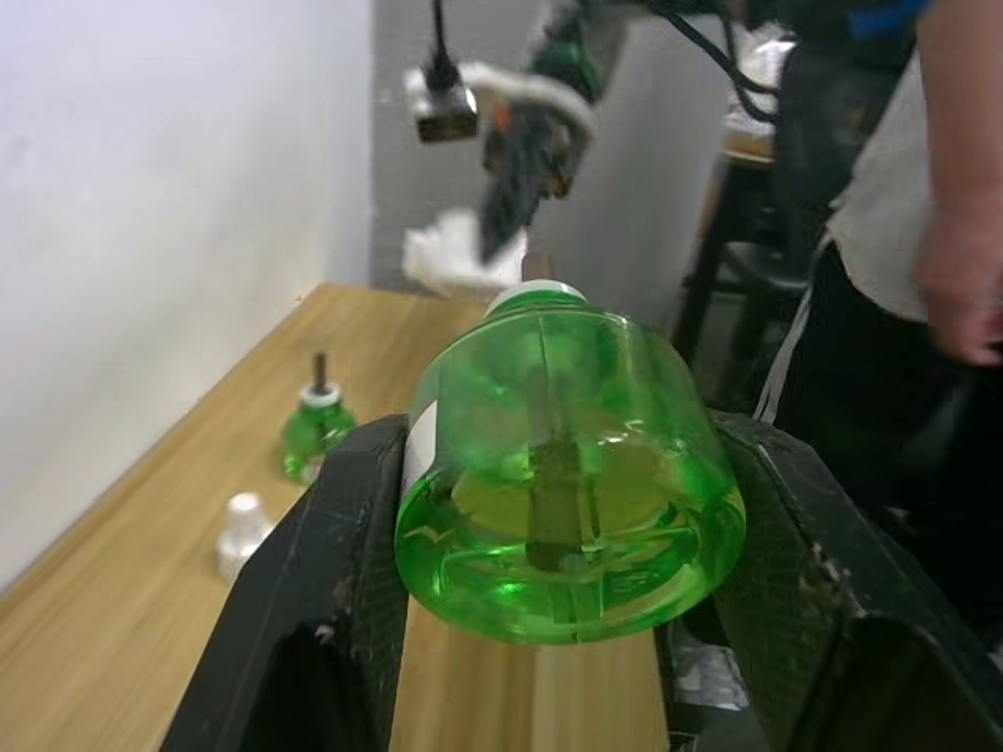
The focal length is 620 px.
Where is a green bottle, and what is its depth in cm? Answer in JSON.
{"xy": [586, 473], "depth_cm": 6.8}
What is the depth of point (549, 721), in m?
0.288
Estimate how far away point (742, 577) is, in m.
0.075
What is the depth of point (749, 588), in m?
0.073
